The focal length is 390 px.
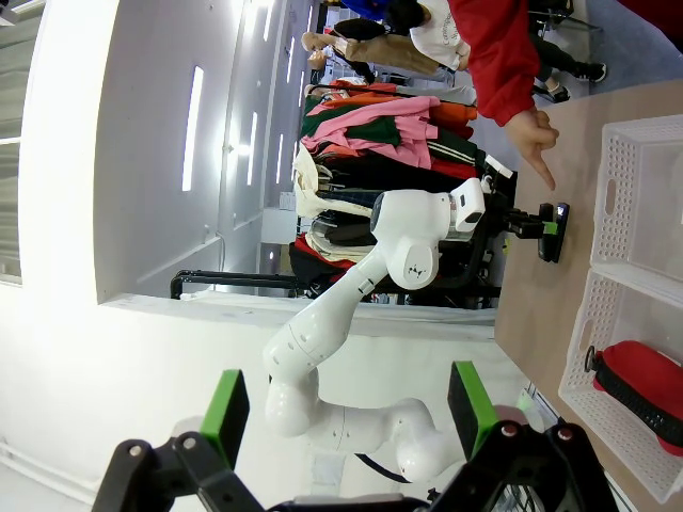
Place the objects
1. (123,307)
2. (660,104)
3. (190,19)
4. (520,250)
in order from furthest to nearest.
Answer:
(190,19)
(123,307)
(520,250)
(660,104)

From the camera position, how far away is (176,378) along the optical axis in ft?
5.275

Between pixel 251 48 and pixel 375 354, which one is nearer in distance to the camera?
pixel 375 354

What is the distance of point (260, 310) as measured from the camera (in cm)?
189.1

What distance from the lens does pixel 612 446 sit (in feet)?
1.236

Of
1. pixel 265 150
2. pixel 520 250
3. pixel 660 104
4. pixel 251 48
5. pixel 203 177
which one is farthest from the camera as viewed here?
pixel 265 150

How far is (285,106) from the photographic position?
5.007 metres

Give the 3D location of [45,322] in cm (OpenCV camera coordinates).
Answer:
(-152.1, 31.0, 154.4)

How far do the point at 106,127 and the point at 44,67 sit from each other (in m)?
0.500

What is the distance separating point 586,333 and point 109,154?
200.7 cm

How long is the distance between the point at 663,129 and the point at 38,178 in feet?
7.141

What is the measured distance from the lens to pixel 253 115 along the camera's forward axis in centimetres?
409.2

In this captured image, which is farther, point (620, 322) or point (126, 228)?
point (126, 228)

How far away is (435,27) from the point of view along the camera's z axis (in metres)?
1.782

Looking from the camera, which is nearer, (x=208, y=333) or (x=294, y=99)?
(x=208, y=333)

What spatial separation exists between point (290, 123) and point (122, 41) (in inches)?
155.17

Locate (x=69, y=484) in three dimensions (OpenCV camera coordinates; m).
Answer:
(-1.662, 1.358, 1.638)

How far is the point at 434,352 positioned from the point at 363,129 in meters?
1.143

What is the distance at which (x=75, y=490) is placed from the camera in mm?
1623

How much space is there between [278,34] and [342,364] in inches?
169.97

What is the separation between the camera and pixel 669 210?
0.390m

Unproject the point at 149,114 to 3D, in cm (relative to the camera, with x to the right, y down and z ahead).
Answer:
(-114.1, -87.4, 197.8)

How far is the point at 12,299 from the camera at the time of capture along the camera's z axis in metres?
1.505
